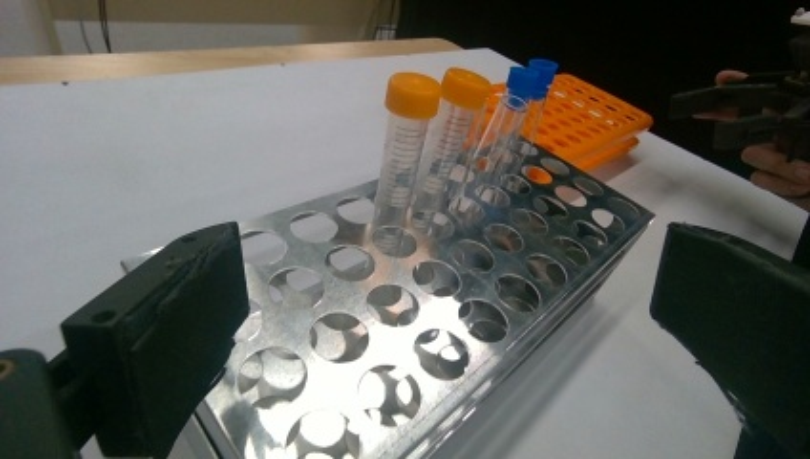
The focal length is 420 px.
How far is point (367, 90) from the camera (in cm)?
46.0
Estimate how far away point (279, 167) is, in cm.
31.4
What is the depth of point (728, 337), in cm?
7.3
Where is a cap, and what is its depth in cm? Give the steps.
Position in the image: (415, 90)
Edge pixels: (386, 95), (440, 95)
Apparent span = 440 - 386 = 54 px
Real span ≈ 2.0 cm
Depth = focal length * real span / apparent span = 420 * 2.0 / 54 = 15.6 cm
